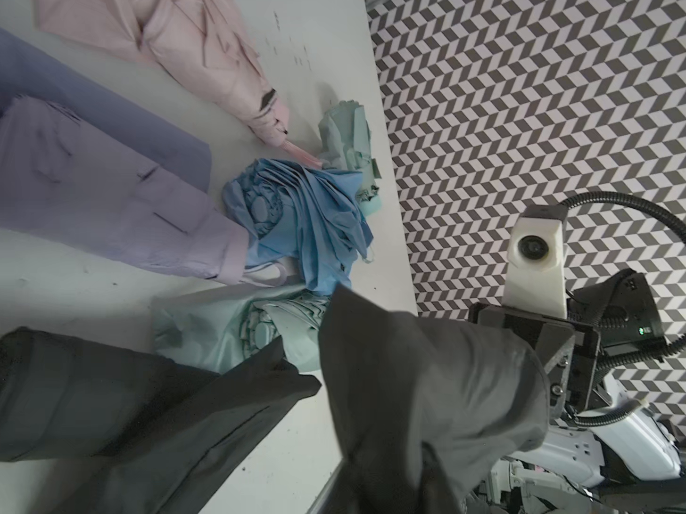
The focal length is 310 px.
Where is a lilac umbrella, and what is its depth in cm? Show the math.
Location: (104, 210)
Edge pixels: (94, 254), (127, 147)
Size in pixels = √((127 - 94)² + (254 - 147)²) = 112 px
True size ≈ 6.7 cm
Distance from the camera = focal length × true size / size in pixels = 310 × 6.7 / 112 = 18.5 cm
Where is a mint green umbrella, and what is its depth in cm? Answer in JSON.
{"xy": [350, 137], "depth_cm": 46.8}
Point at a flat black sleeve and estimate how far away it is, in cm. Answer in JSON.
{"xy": [199, 436], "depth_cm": 19.5}
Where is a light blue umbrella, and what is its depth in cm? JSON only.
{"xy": [311, 215], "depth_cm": 32.7}
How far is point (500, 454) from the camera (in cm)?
13.7
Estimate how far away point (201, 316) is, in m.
0.263
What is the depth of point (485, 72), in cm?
65.8
